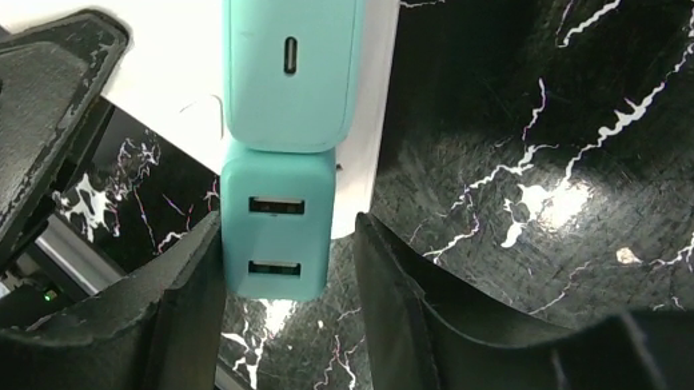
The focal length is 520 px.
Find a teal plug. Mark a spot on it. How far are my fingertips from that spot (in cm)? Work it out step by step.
Where the fingertips would meet: at (290, 226), depth ≈ 14.9 cm
Teal plug: at (278, 195), depth ≈ 11.5 cm
Forward = object depth − fingertip depth = 11.5 − 14.9 = -3.4 cm
Right of the fingertips ≈ -0.2 cm
Down from the fingertips ≈ -1.1 cm
Total distance = √(forward² + right² + down²) = √((-3.4)² + (-0.2)² + (-1.1)²) = 3.6 cm
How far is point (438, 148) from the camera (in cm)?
17.7
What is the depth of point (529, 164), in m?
0.162
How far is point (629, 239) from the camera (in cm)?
15.4
